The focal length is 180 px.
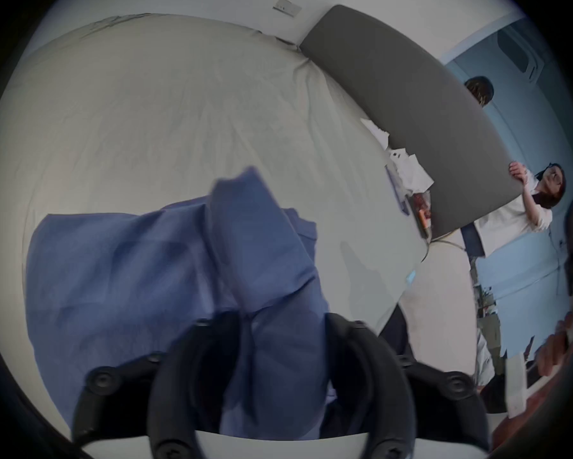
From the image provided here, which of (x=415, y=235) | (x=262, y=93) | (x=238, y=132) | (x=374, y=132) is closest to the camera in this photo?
(x=238, y=132)

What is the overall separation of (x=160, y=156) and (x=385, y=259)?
1.194 ft

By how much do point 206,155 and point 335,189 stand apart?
0.643ft

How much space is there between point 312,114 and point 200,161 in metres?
0.309

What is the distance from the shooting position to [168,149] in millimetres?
146

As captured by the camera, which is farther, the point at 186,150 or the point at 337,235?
the point at 337,235

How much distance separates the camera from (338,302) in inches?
7.82

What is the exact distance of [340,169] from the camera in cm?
31.9

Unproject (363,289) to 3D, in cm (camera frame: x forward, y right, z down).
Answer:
(23.4, 11.0, 8.5)

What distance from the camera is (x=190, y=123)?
17.1 centimetres

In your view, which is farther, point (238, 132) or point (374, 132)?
point (374, 132)

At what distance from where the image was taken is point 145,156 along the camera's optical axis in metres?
0.130

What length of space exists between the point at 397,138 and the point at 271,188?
765mm

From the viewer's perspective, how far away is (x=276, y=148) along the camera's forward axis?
0.235m

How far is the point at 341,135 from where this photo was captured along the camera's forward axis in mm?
400

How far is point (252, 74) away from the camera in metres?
0.301

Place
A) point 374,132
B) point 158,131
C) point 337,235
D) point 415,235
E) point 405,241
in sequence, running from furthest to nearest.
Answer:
point 374,132 → point 415,235 → point 405,241 → point 337,235 → point 158,131

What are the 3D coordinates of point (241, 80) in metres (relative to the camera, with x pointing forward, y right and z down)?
(0.269, -0.085, -0.292)

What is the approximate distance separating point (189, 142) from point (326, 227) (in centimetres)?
19.3

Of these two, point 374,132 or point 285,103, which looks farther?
point 374,132

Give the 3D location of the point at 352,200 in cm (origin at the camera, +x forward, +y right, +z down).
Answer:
(29.9, 11.4, -5.0)

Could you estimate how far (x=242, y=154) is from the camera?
0.645ft

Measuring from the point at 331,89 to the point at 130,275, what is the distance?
0.867m
